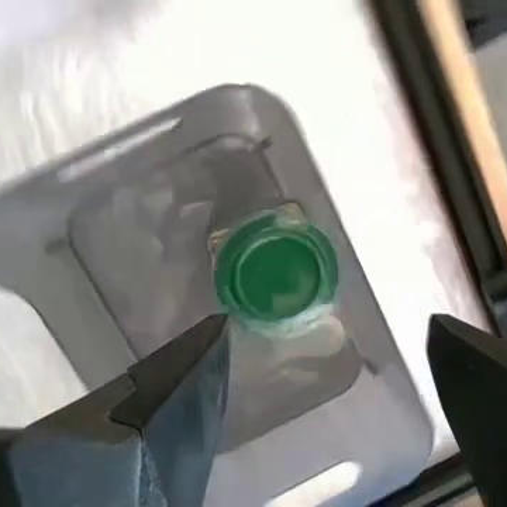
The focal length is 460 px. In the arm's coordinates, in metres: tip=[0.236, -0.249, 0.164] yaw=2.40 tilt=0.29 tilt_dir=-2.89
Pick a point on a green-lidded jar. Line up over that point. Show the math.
Green-lidded jar: pixel (273, 272)
Spot straight below the gripper: (301, 295)
Error right in the picture ≈ -0.009 m
Error up in the picture ≈ 0.008 m
Picture right, in the arm's axes = (cos(yaw), sin(yaw)) = (cos(2.40), sin(2.40)) = (-0.737, 0.675)
Picture up, in the arm's axes = (-sin(yaw), cos(yaw)) = (-0.675, -0.737)
Move = error right × picture right + error up × picture up = -0.009 × (-0.737, 0.675) + 0.008 × (-0.675, -0.737) = (0.001, -0.012) m
Goal = tip + move = (0.236, -0.249) + (0.001, -0.012) = (0.237, -0.261) m
Distance to move = √(0.001² + (-0.012)²) = 0.012 m
Lined up already (within 0.02 m)? 0.012 < 0.02, so yes
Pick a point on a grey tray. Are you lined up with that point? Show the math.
Grey tray: pixel (102, 211)
Spot straight below the gripper: (301, 295)
Error right in the picture ≈ -0.091 m
Error up in the picture ≈ 0.027 m
Picture right, in the arm's axes = (cos(yaw), sin(yaw)) = (cos(2.40), sin(2.40)) = (-0.737, 0.675)
Picture up, in the arm's axes = (-sin(yaw), cos(yaw)) = (-0.675, -0.737)
Move = error right × picture right + error up × picture up = -0.091 × (-0.737, 0.675) + 0.027 × (-0.675, -0.737) = (0.049, -0.081) m
Goal = tip + move = (0.236, -0.249) + (0.049, -0.081) = (0.285, -0.330) m
Distance to move = √(0.049² + (-0.081)²) = 0.095 m
Lined up (within 0.02 m)? 0.095 ≥ 0.02, so no
